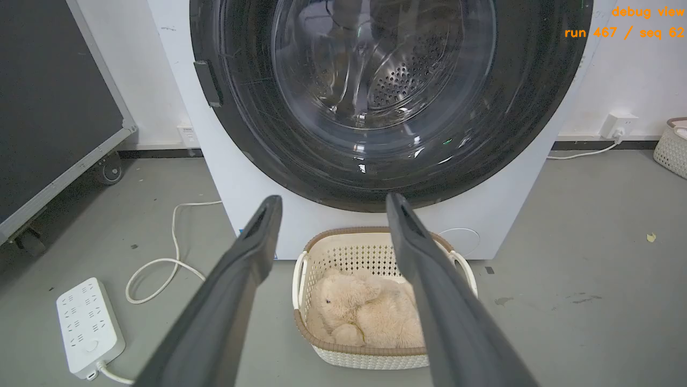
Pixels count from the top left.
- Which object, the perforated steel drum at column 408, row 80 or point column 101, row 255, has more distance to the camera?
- point column 101, row 255
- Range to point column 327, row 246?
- 55.8 cm
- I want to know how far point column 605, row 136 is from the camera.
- 96.0 cm
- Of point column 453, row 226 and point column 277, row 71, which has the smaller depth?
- point column 277, row 71
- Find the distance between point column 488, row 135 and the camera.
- 38.1 cm
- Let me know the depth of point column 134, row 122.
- 104.3 cm
